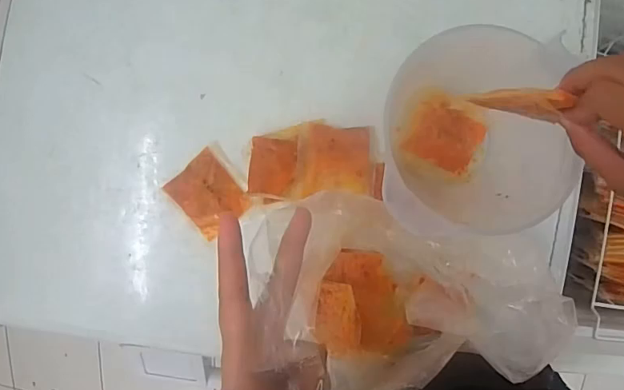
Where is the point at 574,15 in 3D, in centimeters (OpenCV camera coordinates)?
(28.5, -22.0, 48.1)

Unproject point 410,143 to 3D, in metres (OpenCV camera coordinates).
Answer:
(0.096, -0.053, 0.487)

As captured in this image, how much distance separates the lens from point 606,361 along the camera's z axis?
0.597 metres

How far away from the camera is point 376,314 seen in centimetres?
48.5

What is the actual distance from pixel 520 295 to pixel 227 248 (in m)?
0.280

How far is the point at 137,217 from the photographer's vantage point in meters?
0.516

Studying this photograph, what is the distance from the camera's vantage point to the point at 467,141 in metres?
0.482

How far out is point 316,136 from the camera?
1.610 ft

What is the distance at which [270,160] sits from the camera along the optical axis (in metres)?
0.490

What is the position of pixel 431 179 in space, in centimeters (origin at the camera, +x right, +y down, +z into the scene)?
(12.0, -1.7, 48.9)

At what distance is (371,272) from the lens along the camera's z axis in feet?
1.612

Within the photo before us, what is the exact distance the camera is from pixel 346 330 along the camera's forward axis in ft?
1.537

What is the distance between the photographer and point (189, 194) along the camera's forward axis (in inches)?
19.86

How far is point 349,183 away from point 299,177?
0.049m
